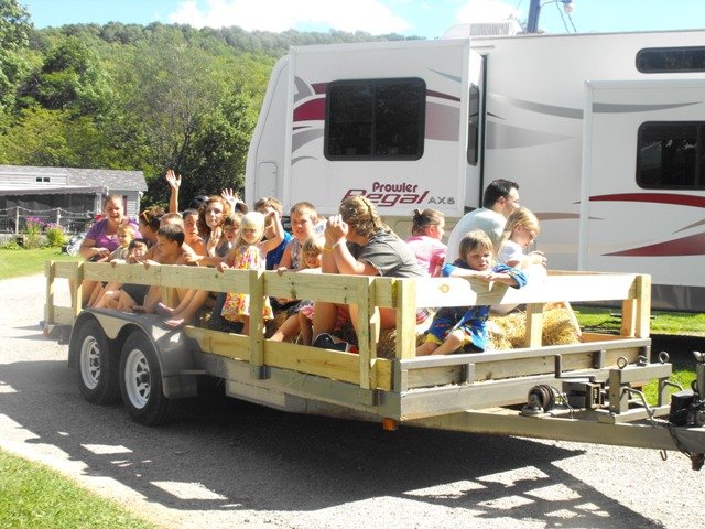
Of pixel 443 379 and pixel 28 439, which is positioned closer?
pixel 443 379

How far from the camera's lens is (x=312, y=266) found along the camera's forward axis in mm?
6617

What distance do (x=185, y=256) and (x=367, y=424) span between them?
2.09 metres

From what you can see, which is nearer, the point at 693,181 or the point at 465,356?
the point at 465,356

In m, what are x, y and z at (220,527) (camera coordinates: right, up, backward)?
(-0.69, -1.38, -4.93)

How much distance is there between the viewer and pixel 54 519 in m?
4.77

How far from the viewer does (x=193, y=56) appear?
244 feet

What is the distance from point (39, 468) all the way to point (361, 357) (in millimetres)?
2177

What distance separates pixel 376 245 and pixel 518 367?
1.15m

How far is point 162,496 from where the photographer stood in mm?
5469

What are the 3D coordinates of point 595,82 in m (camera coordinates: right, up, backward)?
(2.69, 2.02, -10.42)

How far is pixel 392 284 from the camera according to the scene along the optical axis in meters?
5.07

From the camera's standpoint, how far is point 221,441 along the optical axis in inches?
269

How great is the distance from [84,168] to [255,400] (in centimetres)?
6434

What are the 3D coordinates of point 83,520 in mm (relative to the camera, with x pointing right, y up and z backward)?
(-1372, -1304, -4785)

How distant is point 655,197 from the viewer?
10312mm

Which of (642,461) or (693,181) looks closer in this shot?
(642,461)

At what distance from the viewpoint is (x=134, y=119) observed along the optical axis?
241ft

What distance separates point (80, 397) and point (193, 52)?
2736 inches

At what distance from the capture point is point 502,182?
724 cm

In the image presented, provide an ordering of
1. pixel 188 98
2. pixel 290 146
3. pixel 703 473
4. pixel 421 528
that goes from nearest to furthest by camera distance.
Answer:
pixel 421 528
pixel 703 473
pixel 290 146
pixel 188 98

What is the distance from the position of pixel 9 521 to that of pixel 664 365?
389 centimetres

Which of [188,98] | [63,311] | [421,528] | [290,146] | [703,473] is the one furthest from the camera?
[188,98]
